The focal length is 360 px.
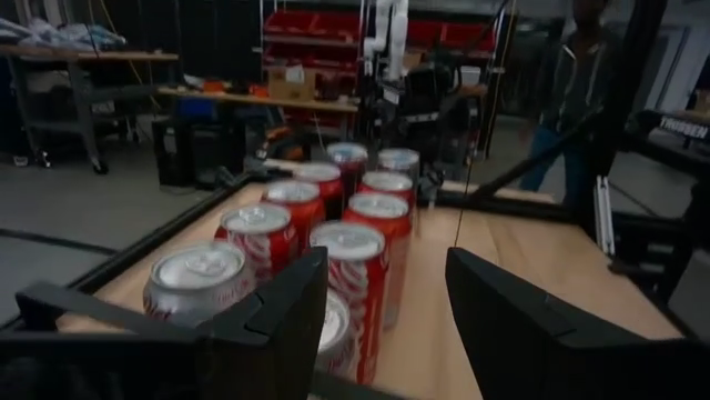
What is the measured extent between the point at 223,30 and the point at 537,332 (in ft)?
17.437

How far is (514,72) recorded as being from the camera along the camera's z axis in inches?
193.83

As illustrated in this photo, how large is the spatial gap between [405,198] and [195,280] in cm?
22.4

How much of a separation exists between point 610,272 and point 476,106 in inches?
13.84

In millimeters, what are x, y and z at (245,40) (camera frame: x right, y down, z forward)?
(-1430, -2084, 4571)

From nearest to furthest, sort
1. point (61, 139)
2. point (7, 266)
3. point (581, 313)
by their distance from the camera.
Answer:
point (581, 313) < point (7, 266) < point (61, 139)

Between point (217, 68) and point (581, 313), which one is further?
point (217, 68)

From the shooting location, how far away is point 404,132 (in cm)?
60.7

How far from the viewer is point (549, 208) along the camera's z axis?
31.17 inches

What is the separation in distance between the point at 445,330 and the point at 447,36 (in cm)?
438.4

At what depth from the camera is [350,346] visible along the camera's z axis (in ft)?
0.593

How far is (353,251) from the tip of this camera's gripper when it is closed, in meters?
0.141

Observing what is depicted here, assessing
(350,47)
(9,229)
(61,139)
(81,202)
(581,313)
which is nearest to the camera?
(581,313)

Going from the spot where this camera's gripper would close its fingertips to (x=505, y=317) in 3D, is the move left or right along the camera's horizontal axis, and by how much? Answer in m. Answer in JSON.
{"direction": "right", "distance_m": 0.020}

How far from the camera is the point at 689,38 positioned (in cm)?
385.4

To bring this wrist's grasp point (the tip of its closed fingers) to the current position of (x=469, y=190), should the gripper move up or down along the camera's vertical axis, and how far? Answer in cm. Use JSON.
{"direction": "up", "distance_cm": 4.9}

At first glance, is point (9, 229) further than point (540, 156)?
Yes

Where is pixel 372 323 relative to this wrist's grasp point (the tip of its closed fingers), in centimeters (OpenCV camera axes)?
(0.1, 6.9, 15.4)

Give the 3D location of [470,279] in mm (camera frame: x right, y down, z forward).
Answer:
(28, 18, 87)

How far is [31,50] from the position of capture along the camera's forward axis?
113.88 inches

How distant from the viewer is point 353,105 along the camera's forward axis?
116.20 inches

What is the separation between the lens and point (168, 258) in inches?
8.99

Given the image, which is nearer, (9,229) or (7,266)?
(7,266)

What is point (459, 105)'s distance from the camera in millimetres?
569

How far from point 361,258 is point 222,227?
11.2cm

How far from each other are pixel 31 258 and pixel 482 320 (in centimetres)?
262.6

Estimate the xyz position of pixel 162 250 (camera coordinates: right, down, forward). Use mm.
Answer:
(-299, 72, 547)
